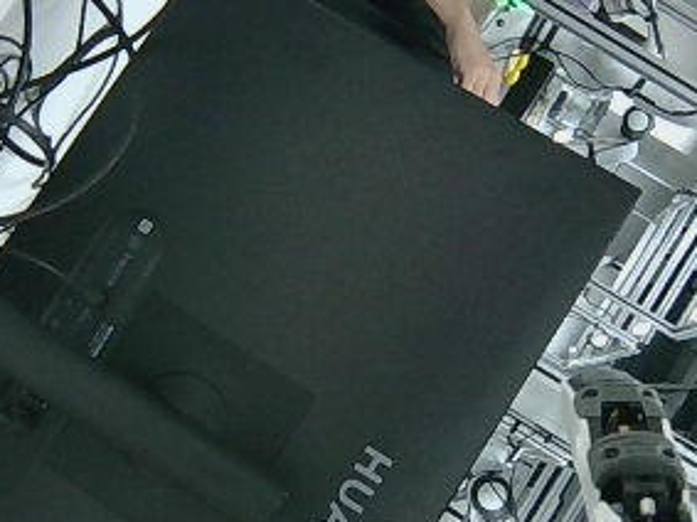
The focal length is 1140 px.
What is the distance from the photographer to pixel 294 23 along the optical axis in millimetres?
732

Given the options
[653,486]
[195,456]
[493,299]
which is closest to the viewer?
[653,486]

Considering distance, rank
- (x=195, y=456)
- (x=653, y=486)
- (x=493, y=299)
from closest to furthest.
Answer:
1. (x=653, y=486)
2. (x=195, y=456)
3. (x=493, y=299)

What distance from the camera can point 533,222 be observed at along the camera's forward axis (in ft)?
2.237

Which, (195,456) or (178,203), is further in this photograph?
(178,203)

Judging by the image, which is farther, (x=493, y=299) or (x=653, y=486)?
(x=493, y=299)

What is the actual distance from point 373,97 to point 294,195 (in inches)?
3.09

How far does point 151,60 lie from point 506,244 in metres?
0.256

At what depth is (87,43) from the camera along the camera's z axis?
801mm

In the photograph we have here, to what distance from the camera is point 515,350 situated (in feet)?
2.213

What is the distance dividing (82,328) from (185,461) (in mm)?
139

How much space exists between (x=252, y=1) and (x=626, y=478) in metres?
0.591

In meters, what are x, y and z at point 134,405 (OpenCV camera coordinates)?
(-0.115, 0.078, 0.618)

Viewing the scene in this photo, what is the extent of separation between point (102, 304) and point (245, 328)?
0.299ft

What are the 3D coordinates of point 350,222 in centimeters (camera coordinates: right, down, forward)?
(0.2, -2.3, 69.7)

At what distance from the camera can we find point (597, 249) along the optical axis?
674 millimetres

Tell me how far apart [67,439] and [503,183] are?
1.019 ft

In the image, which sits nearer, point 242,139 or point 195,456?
point 195,456

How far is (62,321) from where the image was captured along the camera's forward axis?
0.712 metres

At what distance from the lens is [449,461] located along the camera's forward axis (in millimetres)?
674

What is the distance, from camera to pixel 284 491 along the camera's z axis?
2.056 ft

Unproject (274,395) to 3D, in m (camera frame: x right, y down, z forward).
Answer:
(-0.044, 0.081, 0.690)

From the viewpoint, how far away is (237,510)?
0.619 meters
